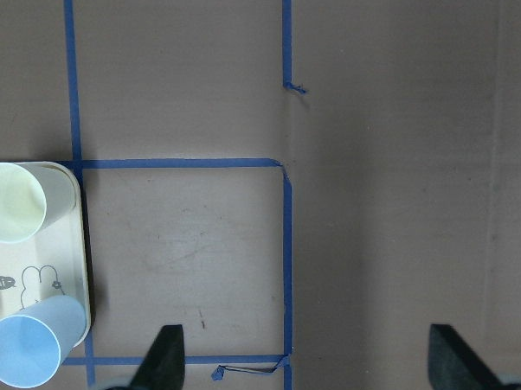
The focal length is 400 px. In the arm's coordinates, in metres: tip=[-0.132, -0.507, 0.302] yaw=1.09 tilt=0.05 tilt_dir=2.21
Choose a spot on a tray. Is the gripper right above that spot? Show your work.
Tray: at (45, 266)
Going straight down, the gripper lands at: (285, 220)
Error right in the image ≈ -0.285 m
Error up in the image ≈ -0.048 m
Image right, in the arm's axes = (cos(yaw), sin(yaw)) = (cos(1.09), sin(1.09)) = (0.462, 0.887)
Image up, in the arm's axes = (-sin(yaw), cos(yaw)) = (-0.887, 0.462)
Move = error right × image right + error up × image up = -0.285 × (0.462, 0.887) + (-0.048) × (-0.887, 0.462) = (-0.089, -0.275) m
New position = tip + move = (-0.132, -0.507) + (-0.089, -0.275) = (-0.221, -0.782) m
Length of the move = √((-0.089)² + (-0.275)²) = 0.289 m
Lined up (within 0.02 m)? 0.289 ≥ 0.02, so no
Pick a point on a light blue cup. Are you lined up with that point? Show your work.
Light blue cup: at (39, 335)
Going straight down, the gripper lands at: (285, 220)
Error right in the image ≈ -0.289 m
Error up in the image ≈ -0.126 m
Image right, in the arm's axes = (cos(yaw), sin(yaw)) = (cos(1.09), sin(1.09)) = (0.462, 0.887)
Image up, in the arm's axes = (-sin(yaw), cos(yaw)) = (-0.887, 0.462)
Move = error right × image right + error up × image up = -0.289 × (0.462, 0.887) + (-0.126) × (-0.887, 0.462) = (-0.022, -0.315) m
New position = tip + move = (-0.132, -0.507) + (-0.022, -0.315) = (-0.154, -0.822) m
Length of the move = √((-0.022)² + (-0.315)²) = 0.316 m
Lined up (within 0.02 m)? 0.316 ≥ 0.02, so no
